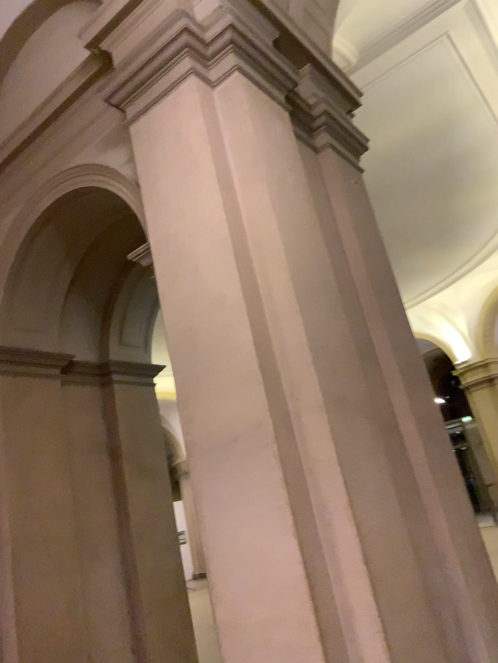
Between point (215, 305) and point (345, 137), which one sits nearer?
point (215, 305)

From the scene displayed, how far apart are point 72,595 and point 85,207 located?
113 inches

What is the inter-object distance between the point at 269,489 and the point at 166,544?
2850 mm

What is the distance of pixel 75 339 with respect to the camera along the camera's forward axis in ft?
16.3

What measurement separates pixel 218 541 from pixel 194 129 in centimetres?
211

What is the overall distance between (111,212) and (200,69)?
160 cm

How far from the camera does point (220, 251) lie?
277 cm

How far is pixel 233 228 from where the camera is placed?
9.28 ft

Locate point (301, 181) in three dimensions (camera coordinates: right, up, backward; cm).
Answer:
(31, 85, -328)

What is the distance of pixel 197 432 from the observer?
2.67 metres

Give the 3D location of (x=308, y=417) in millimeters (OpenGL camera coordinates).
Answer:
(277, -422, -2523)

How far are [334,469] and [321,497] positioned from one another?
14 cm

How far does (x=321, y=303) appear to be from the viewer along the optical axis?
2.84 meters

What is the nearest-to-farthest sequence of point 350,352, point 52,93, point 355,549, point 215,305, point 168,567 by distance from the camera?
point 355,549 → point 215,305 → point 350,352 → point 52,93 → point 168,567

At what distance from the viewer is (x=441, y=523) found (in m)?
3.17

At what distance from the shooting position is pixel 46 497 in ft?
13.5

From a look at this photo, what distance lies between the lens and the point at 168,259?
3000 mm

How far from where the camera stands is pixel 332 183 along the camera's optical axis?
3873 millimetres

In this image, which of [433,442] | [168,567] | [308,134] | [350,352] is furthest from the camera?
[168,567]

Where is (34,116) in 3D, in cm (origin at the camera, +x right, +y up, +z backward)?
(-167, 162, -432)

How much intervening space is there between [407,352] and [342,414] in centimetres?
127

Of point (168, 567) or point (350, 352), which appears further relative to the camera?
point (168, 567)

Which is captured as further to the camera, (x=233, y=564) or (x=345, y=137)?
(x=345, y=137)
